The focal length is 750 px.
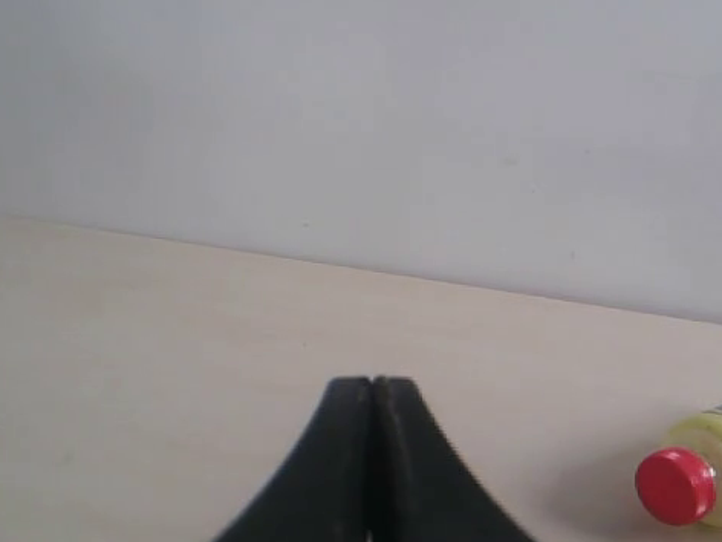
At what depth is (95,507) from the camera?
0.41 metres

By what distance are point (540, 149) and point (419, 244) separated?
0.14 m

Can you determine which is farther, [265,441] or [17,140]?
[17,140]

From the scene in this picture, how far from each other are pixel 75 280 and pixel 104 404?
0.558ft

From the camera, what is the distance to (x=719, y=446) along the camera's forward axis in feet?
1.44

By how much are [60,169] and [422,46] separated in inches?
13.41

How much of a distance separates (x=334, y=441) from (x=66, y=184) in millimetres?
656

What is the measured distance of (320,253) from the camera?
70.6cm

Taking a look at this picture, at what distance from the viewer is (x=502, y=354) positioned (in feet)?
1.99

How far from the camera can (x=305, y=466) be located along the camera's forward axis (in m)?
0.09

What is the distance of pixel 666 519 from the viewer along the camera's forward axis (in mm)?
437

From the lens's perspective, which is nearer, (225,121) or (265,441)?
(265,441)

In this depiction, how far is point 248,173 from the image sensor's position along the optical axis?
0.67 meters

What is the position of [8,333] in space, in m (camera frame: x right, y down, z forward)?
(-0.246, 0.043, 0.537)

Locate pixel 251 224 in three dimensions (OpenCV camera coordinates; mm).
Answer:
(-101, -43, 695)

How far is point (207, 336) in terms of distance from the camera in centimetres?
57.0

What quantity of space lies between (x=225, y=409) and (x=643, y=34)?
0.43 meters

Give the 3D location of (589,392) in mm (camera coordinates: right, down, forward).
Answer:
(174, 92, 577)

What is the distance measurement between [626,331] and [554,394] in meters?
0.15

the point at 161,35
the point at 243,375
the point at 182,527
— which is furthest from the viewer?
the point at 161,35

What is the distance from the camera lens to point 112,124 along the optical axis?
2.152 ft

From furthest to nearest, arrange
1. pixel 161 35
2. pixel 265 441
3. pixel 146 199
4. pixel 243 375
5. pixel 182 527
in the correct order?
1. pixel 146 199
2. pixel 161 35
3. pixel 243 375
4. pixel 265 441
5. pixel 182 527
